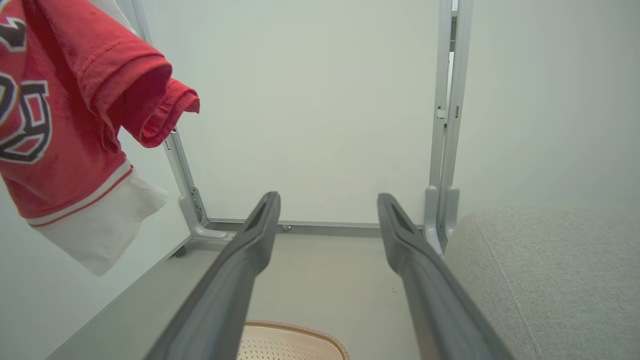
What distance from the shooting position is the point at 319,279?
0.81 metres

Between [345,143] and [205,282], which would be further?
[345,143]

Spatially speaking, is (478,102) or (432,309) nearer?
(432,309)

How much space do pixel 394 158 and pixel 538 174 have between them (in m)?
0.43

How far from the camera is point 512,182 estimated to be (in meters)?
0.76

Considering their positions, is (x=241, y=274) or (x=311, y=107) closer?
(x=241, y=274)

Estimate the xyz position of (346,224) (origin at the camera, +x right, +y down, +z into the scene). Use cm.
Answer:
(10.5, 18.1, 96.7)

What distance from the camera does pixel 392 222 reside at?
0.09 metres

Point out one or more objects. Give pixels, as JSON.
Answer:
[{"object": "jersey", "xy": [60, 124]}]

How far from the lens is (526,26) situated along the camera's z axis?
24.24 inches

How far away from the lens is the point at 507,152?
29.00 inches

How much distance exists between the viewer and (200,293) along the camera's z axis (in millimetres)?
64

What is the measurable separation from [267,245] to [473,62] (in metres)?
0.82

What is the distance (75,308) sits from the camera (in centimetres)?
59.3

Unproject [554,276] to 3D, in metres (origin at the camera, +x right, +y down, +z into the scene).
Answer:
(0.300, 0.126, 0.301)

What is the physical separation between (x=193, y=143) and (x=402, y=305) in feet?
3.10

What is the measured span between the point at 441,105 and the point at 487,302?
0.58 metres

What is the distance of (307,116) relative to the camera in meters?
0.84
